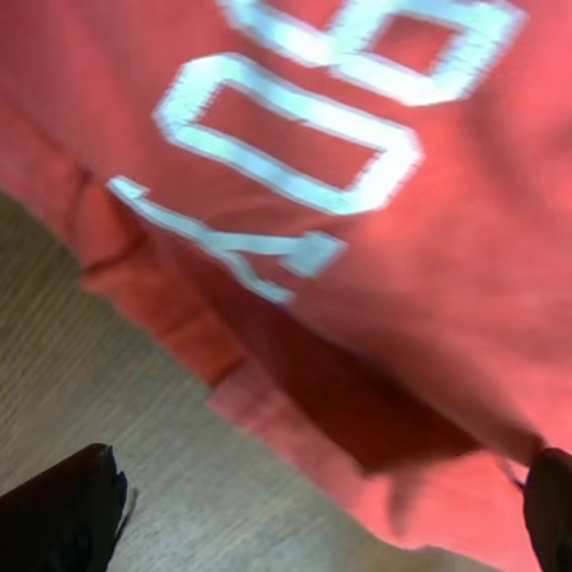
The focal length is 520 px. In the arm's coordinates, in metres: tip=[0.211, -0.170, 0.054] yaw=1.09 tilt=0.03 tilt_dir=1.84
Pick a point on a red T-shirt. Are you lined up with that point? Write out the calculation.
Red T-shirt: pixel (452, 215)
Going straight down, the gripper lands at: (319, 386)
Error right in the picture ≈ 0.022 m
Error up in the picture ≈ 0.046 m
Picture right, in the arm's axes = (cos(yaw), sin(yaw)) = (cos(1.09), sin(1.09)) = (0.462, 0.887)
Picture up, in the arm's axes = (-sin(yaw), cos(yaw)) = (-0.887, 0.462)
Move = error right · picture right + error up · picture up = 0.022 · (0.462, 0.887) + 0.046 · (-0.887, 0.462) = (-0.031, 0.041) m
New position = tip + move = (0.211, -0.170) + (-0.031, 0.041) = (0.180, -0.129) m
Distance to move = √((-0.031)² + 0.041²) = 0.051 m
Lined up (within 0.02 m)? 0.051 ≥ 0.02, so no
